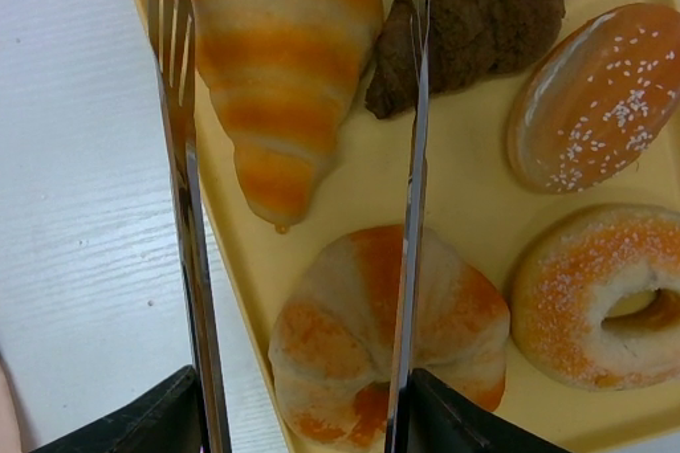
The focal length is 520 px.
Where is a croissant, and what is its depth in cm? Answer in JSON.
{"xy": [284, 53], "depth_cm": 18.8}
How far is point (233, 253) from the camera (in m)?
0.244
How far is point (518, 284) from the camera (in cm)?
23.0
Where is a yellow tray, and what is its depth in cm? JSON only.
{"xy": [481, 212], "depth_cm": 24.0}
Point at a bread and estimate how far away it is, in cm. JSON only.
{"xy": [599, 100], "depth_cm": 19.2}
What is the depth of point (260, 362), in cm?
24.7
